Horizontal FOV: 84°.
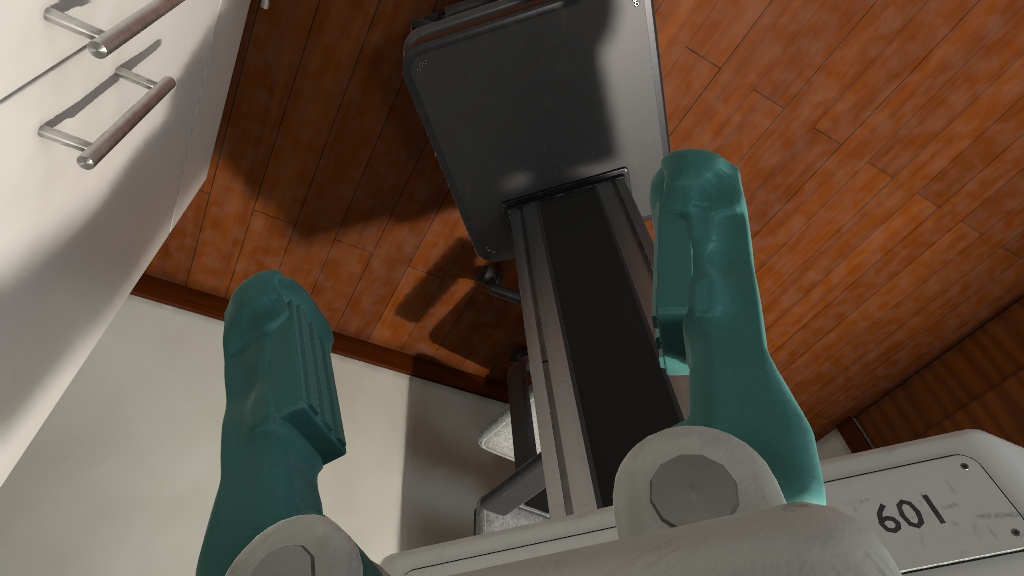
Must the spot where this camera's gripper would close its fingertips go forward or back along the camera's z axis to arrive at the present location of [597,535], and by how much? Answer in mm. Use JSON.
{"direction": "forward", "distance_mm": 194}

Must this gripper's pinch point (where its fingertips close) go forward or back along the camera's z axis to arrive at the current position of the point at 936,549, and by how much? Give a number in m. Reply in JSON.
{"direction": "forward", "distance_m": 0.145}

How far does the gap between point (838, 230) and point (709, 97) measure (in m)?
0.562

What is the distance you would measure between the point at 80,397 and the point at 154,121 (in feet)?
2.437

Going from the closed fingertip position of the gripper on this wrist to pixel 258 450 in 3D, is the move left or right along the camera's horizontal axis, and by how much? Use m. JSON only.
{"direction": "left", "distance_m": 0.032}

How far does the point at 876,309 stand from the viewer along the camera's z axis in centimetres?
169.3

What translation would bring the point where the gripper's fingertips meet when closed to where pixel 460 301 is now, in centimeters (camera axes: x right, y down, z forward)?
(-13.2, 4.4, 142.4)

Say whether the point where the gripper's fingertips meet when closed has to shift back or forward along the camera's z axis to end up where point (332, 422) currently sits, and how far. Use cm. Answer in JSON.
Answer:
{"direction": "back", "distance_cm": 2.0}

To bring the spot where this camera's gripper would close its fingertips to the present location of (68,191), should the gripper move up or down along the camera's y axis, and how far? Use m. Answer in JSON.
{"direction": "up", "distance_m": 0.081}

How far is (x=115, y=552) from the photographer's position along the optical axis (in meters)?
0.988

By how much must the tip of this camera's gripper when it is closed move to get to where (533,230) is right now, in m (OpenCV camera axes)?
(0.044, -0.092, 0.871)

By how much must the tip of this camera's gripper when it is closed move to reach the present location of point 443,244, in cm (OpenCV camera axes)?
(-16.3, -10.0, 130.0)

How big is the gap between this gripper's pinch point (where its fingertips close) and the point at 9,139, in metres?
0.446

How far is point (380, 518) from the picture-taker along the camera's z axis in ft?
4.172

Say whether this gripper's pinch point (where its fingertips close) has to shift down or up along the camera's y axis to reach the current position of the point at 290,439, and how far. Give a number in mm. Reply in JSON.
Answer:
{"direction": "down", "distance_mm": 32}

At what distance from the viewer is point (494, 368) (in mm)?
1728

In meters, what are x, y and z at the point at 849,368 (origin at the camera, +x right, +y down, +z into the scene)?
(1.095, 0.261, 1.860)

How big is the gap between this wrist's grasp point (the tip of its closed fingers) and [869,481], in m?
0.282

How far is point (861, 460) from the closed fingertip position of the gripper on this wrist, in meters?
0.287

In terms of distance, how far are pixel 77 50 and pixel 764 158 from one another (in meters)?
1.290
